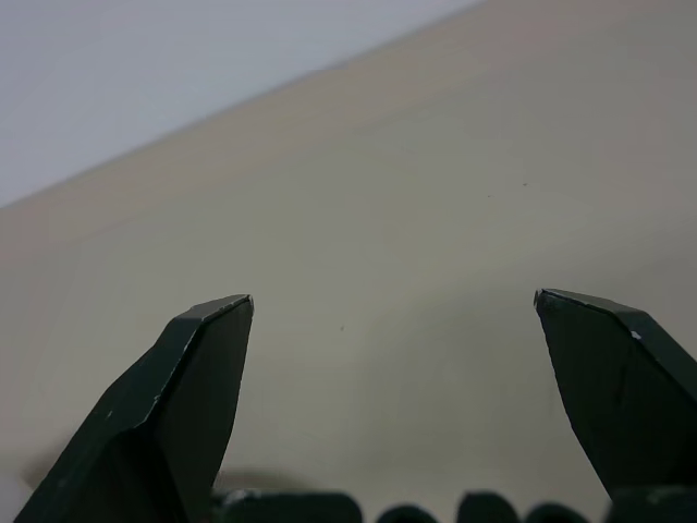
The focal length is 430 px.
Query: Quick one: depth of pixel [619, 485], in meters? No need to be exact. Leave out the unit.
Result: 0.07
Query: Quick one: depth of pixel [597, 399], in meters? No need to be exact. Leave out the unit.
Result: 0.08
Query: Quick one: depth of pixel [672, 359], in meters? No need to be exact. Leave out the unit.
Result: 0.07
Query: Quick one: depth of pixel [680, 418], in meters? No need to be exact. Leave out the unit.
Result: 0.06
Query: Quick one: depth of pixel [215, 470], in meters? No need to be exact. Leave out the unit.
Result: 0.07
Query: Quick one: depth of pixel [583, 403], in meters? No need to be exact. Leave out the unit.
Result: 0.08
